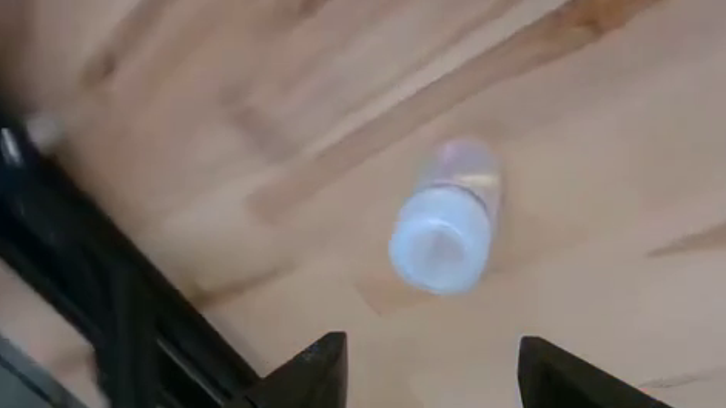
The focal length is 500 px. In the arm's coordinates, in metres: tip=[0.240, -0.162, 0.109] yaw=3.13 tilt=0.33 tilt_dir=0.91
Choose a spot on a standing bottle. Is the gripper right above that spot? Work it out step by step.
Standing bottle: pixel (441, 233)
Where the gripper would land: (466, 232)
Offset right in the image ≈ -0.007 m
Offset up in the image ≈ 0.000 m
Image right, in the arm's axes = (cos(yaw), sin(yaw)) = (cos(3.13), sin(3.13)) = (-1.000, 0.012)
Image up, in the arm's axes = (-sin(yaw), cos(yaw)) = (-0.012, -1.000)
Move = offset right × image right + offset up × image up = -0.007 × (-1.000, 0.012) + 0.000 × (-0.012, -1.000) = (0.007, 0.000) m
Target = tip + move = (0.240, -0.162) + (0.007, 0.000) = (0.247, -0.162) m
Distance to move = √(0.007² + 0.000²) = 0.007 m
Lined up (within 0.02 m)? 0.007 < 0.02, so yes
